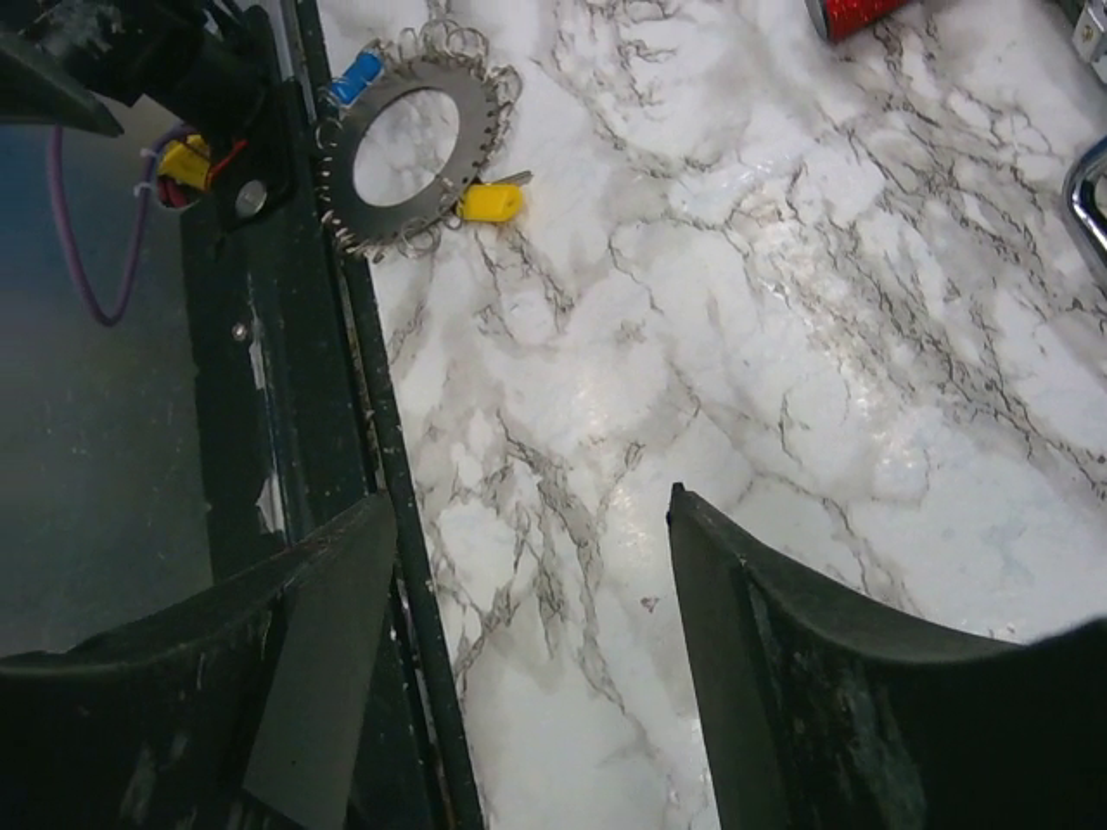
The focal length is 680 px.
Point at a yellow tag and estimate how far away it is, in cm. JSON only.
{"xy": [490, 203], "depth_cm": 38.4}
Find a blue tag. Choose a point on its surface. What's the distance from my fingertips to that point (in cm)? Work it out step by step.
Where the fingertips would meet: pixel (530, 508), depth ~ 14.9 cm
Blue tag: pixel (355, 78), depth ~ 47.1 cm
Forward = object depth - fingertip depth = 47.1 - 14.9 = 32.2 cm
Right of the fingertips ~ -13.6 cm
Down from the fingertips ~ -25.7 cm
Straight-line distance = sqrt(forward**2 + right**2 + down**2) = sqrt(32.2**2 + (-13.6)**2 + (-25.7)**2) = 43.4 cm
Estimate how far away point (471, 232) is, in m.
0.398
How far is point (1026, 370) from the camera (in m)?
0.263
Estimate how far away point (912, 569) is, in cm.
26.3
